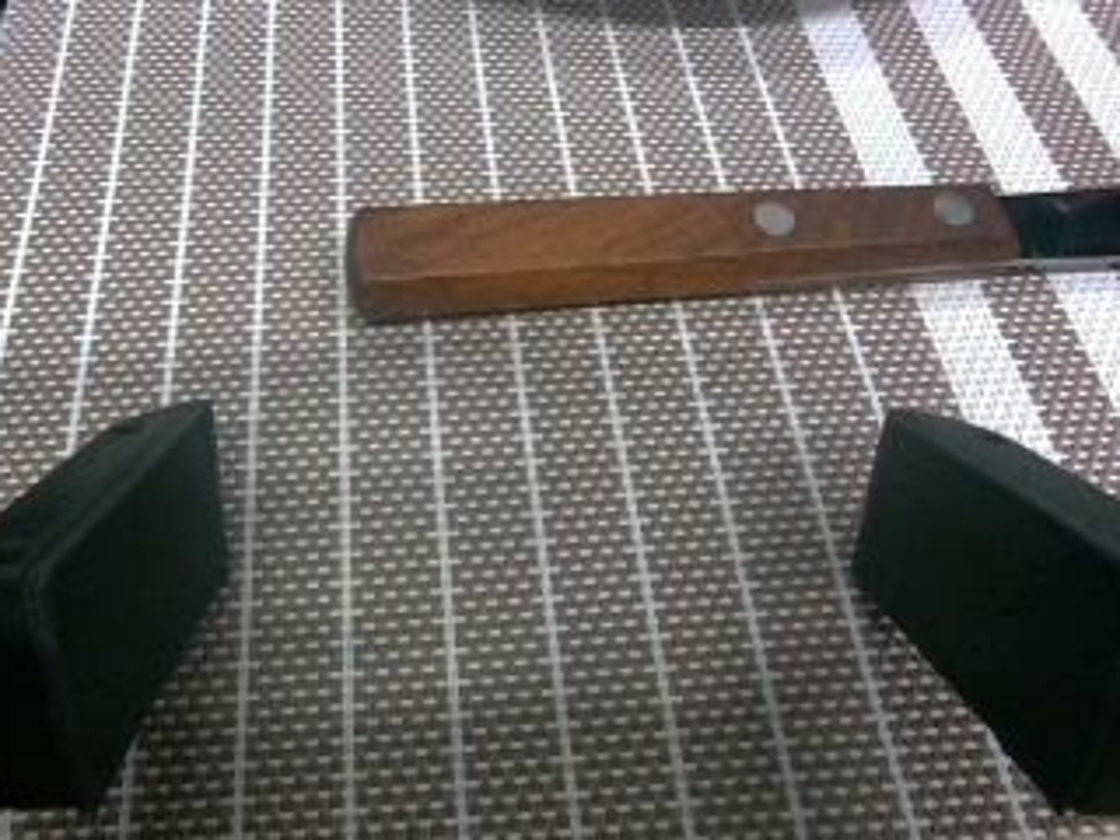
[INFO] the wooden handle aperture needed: 1.5 cm.
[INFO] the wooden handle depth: 10.7 cm.
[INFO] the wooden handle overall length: 9.9 cm.
